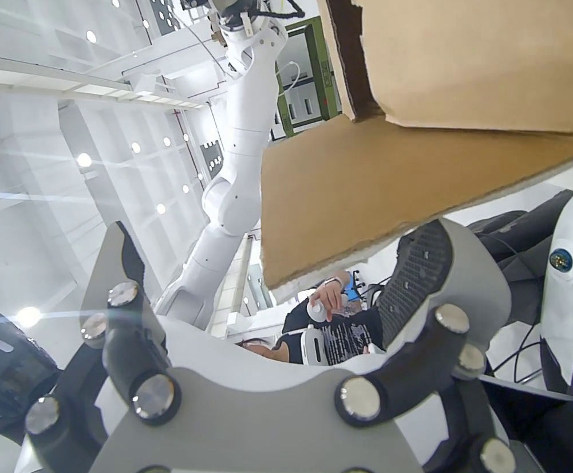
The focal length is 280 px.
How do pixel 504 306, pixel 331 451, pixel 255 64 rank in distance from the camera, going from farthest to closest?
pixel 255 64 > pixel 504 306 > pixel 331 451

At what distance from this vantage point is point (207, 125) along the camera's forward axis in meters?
7.17

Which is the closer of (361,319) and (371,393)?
(371,393)

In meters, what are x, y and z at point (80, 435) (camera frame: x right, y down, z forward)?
(-0.049, 0.048, 0.063)

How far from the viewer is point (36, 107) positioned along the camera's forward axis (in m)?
3.68

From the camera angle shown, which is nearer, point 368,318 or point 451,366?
point 451,366

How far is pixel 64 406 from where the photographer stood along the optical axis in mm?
65

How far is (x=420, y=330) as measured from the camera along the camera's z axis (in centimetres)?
7.4

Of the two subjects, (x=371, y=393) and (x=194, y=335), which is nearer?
(x=371, y=393)

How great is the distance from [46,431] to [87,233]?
18.276ft

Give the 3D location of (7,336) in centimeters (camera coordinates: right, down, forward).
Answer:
(-47.7, 17.4, 42.5)

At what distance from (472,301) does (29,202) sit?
211.81 inches

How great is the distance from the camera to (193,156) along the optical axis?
24.643ft

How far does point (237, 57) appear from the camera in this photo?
418 mm

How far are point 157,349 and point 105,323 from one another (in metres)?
0.02

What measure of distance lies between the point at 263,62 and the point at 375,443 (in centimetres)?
49.7

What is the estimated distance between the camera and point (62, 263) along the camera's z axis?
4.26 m

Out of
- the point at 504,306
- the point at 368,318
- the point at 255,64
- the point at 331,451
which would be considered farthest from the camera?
the point at 368,318

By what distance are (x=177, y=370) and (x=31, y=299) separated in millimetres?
5345

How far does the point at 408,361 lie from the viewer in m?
0.07

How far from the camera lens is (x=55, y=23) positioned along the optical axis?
3.56 meters

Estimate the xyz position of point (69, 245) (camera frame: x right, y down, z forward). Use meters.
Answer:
(-3.527, 0.170, 4.146)

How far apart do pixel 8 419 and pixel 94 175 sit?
5527 millimetres
